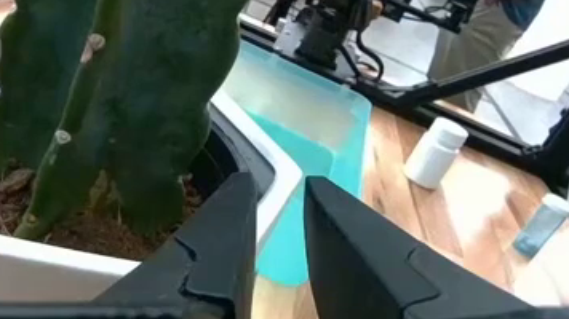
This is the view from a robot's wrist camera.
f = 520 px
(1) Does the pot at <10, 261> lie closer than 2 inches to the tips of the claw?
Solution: Nope
